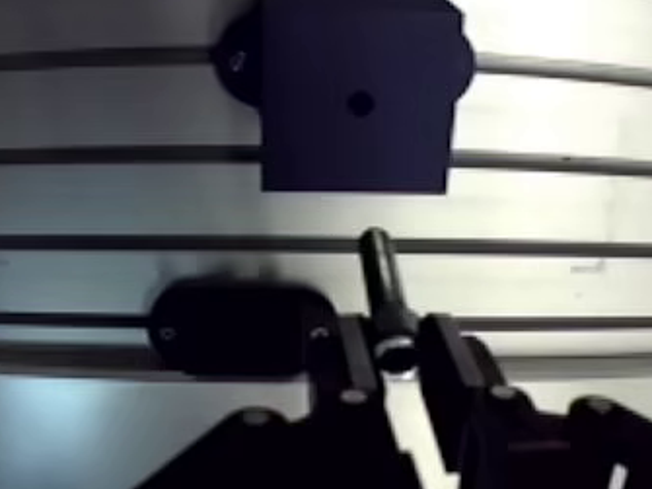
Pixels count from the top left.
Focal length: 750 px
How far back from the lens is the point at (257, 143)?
About 35.8 cm from the camera.

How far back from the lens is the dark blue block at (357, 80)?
About 27.3 cm from the camera.

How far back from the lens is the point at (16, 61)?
About 33.2 cm from the camera.

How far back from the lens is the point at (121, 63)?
About 33.5 cm from the camera.

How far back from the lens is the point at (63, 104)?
About 34.0 cm from the camera.

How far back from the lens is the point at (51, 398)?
About 41.3 cm from the camera.

